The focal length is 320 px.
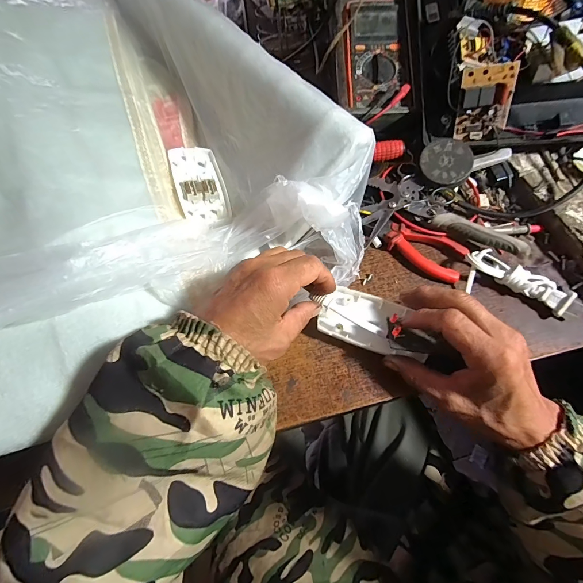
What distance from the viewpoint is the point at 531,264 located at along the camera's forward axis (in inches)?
14.25

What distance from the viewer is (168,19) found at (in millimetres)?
366

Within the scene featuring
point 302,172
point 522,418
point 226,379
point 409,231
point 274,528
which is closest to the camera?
point 226,379

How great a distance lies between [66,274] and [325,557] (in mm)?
479

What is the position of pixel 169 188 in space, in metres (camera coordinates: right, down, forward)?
(-0.135, -0.114, 0.355)

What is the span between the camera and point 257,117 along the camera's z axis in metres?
0.34

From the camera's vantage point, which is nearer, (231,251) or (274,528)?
(231,251)

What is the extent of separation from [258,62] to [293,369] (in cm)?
30.9

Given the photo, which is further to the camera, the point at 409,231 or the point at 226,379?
the point at 409,231

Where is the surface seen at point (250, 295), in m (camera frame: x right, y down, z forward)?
(-0.030, 0.003, 0.235)

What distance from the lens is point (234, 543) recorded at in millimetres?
484

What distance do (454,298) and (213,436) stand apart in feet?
0.72

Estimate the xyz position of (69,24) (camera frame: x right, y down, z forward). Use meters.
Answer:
(-0.258, -0.309, 0.371)

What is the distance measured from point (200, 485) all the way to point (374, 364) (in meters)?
0.18

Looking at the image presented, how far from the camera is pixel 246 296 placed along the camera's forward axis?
0.773 ft

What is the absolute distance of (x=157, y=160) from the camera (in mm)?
363

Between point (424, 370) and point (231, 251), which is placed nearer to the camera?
point (424, 370)

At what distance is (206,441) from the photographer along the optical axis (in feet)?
0.69

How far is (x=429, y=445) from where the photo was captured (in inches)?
21.15

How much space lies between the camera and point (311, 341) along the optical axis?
328 millimetres

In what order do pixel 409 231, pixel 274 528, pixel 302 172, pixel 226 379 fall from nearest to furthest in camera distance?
pixel 226 379, pixel 302 172, pixel 409 231, pixel 274 528

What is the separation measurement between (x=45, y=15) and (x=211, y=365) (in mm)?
455

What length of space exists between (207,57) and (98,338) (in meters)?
0.32
